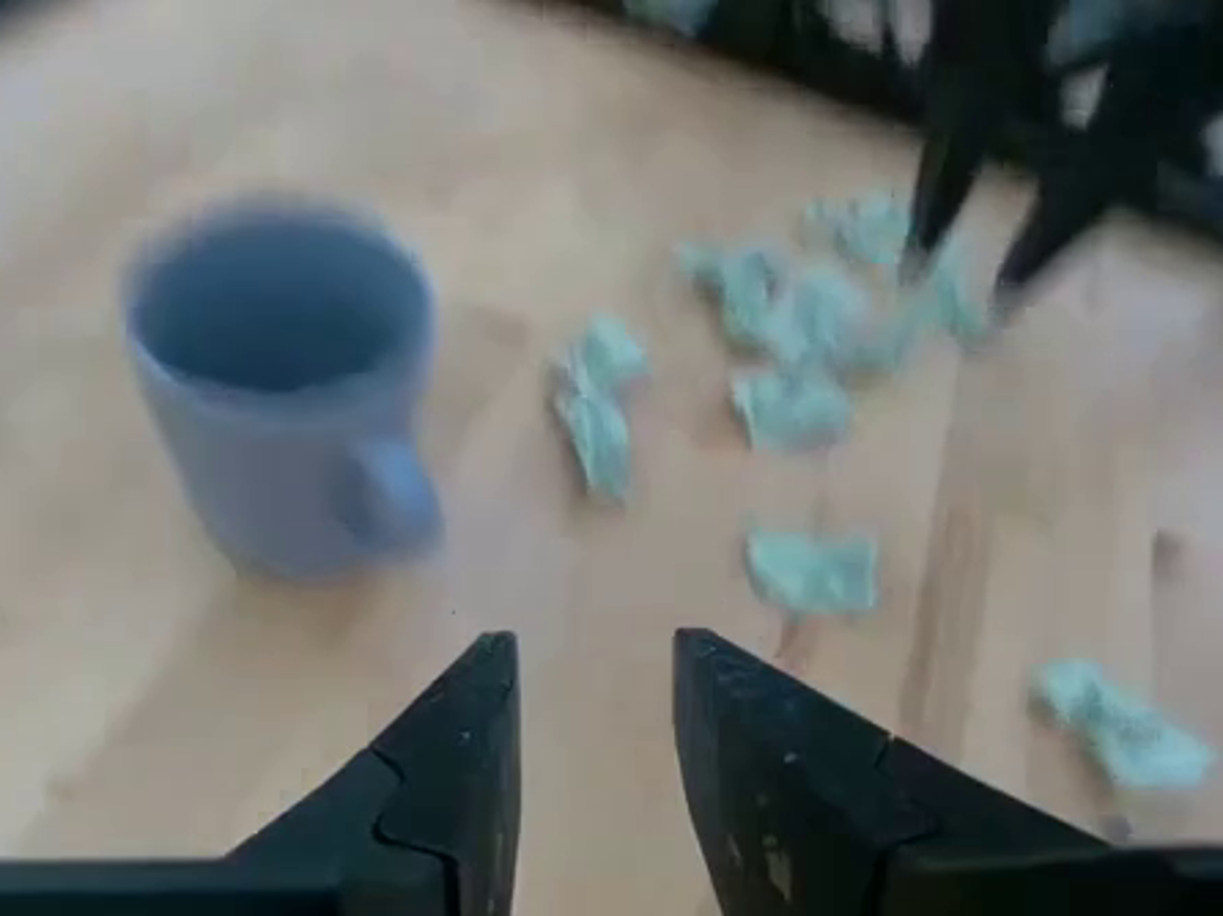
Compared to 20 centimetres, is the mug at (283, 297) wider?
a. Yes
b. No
b

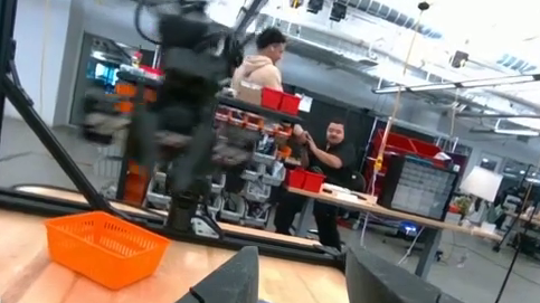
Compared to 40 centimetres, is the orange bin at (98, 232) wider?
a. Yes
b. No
b

